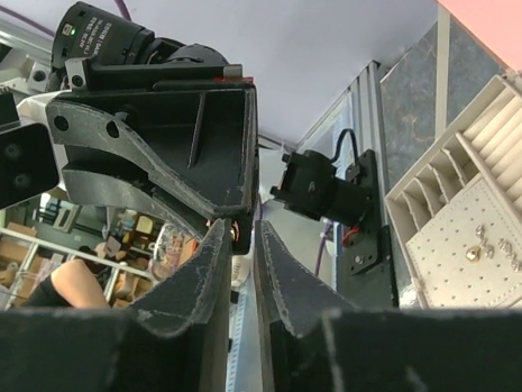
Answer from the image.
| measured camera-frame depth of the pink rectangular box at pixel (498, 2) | 16.7 cm. |
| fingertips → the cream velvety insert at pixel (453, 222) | 29.0 cm. |
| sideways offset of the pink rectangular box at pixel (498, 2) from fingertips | 9.8 cm to the right. |
